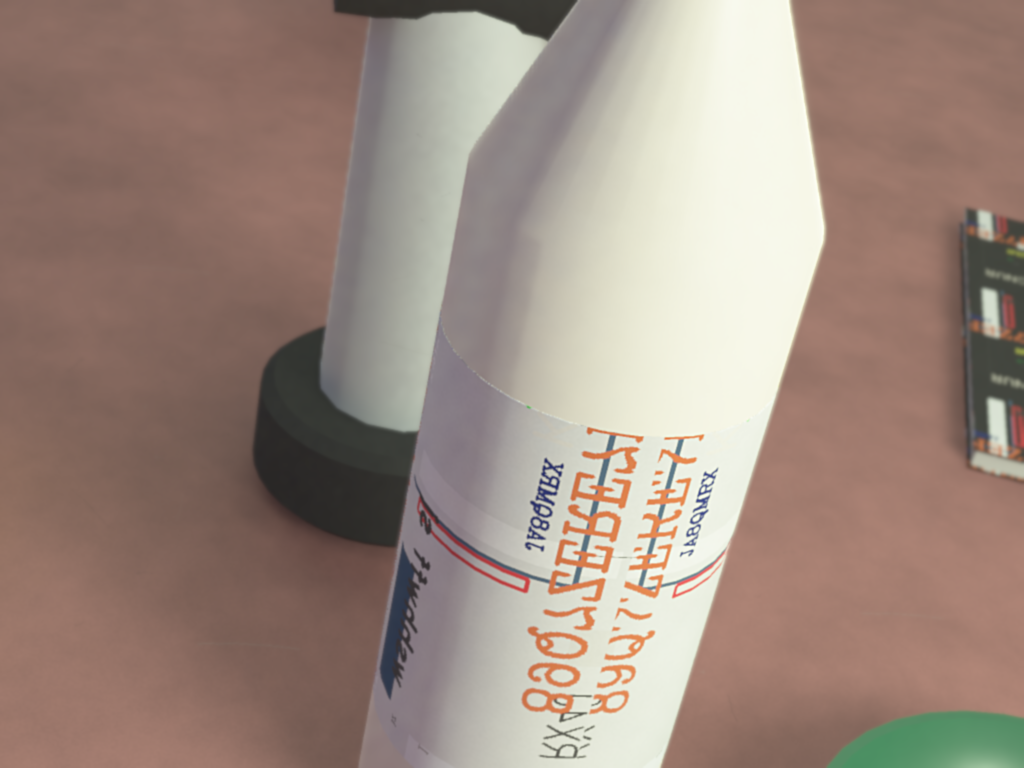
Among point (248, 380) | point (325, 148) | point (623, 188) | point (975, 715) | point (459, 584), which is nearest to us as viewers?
point (623, 188)

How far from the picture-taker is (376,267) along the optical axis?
512 millimetres

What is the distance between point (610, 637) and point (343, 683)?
0.444 ft

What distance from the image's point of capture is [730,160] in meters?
0.327

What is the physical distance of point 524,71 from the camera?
0.484 meters

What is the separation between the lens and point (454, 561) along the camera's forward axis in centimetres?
37.9

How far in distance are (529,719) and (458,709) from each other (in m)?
0.017

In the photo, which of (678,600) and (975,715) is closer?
(678,600)

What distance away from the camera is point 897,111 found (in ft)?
3.097

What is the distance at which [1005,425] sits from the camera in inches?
25.97

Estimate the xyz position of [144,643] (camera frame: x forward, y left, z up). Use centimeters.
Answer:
(48.9, 10.4, -7.4)

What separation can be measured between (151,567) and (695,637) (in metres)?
0.190

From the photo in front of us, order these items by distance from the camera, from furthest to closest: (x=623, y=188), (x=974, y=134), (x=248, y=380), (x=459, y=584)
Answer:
(x=974, y=134) > (x=248, y=380) > (x=459, y=584) > (x=623, y=188)

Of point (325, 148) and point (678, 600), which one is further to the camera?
point (325, 148)

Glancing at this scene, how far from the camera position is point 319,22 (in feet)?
2.964

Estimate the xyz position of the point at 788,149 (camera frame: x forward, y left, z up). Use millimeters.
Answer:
(336, -54, 46)

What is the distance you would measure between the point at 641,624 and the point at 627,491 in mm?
39

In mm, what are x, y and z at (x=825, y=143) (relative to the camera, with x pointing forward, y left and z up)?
(887, -162, 124)

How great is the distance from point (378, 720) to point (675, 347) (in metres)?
0.141

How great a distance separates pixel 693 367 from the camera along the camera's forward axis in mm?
341

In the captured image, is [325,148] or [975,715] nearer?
[975,715]

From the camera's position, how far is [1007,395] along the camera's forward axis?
2.230 ft

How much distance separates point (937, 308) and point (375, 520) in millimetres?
325
